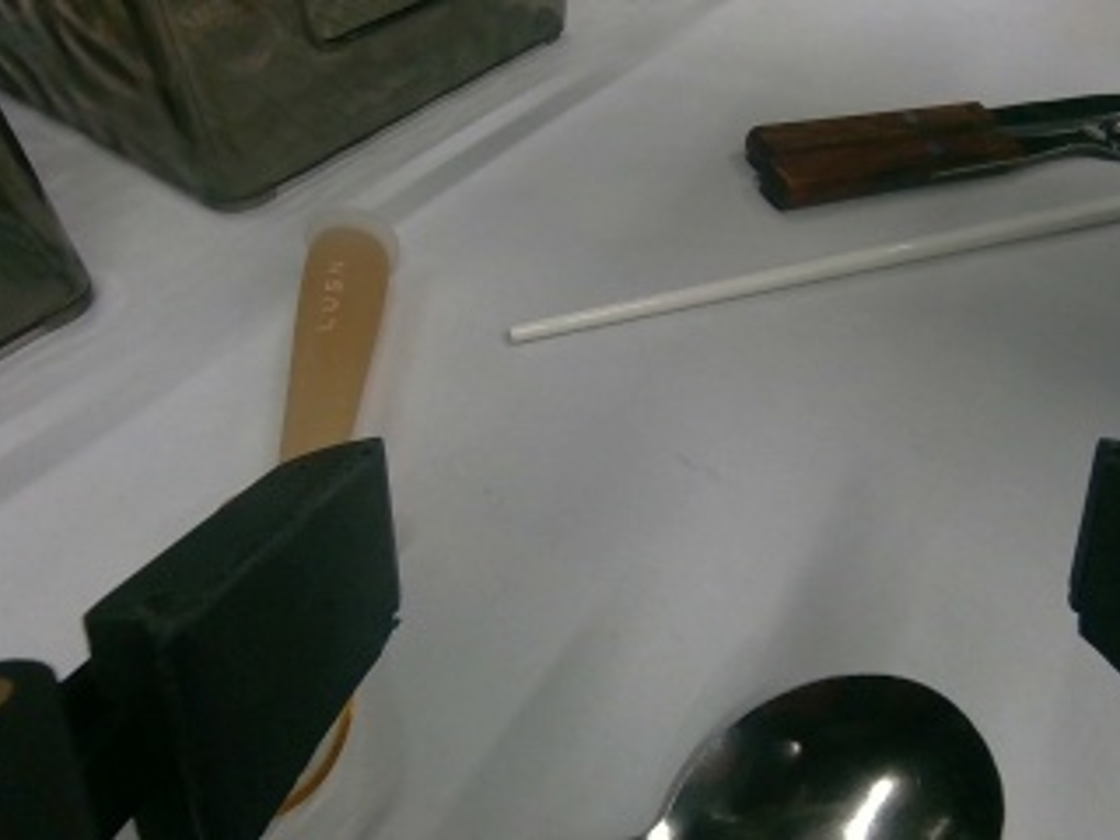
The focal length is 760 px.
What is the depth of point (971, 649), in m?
0.147
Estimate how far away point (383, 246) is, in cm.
17.8
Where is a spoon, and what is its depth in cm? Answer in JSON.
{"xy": [852, 761], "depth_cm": 11.3}
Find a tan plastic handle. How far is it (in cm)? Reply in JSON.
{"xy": [351, 239], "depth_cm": 17.2}
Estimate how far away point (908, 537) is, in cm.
16.2
